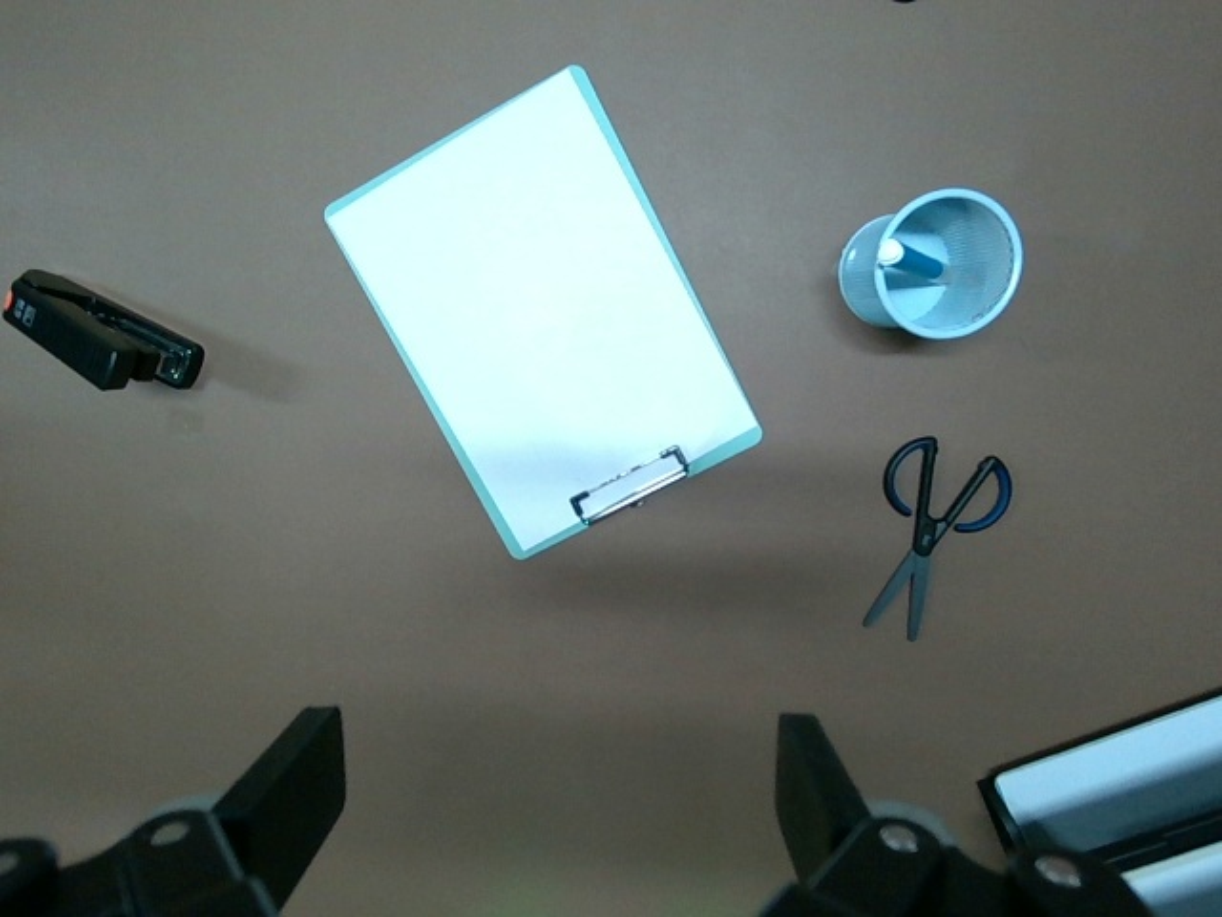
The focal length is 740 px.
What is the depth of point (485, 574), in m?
0.601
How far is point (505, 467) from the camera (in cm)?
58.2
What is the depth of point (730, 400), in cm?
56.5
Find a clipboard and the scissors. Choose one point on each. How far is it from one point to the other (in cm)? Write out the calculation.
Clipboard: at (510, 256), depth ~ 55.4 cm
Scissors: at (927, 526), depth ~ 57.3 cm
Gap across the image ~ 38.0 cm
Depth gap = 57.3 - 55.4 = 1.9 cm
Distance = sqrt(gap across the image**2 + depth gap**2) = sqrt(38.0**2 + 1.9**2) = 38.0 cm
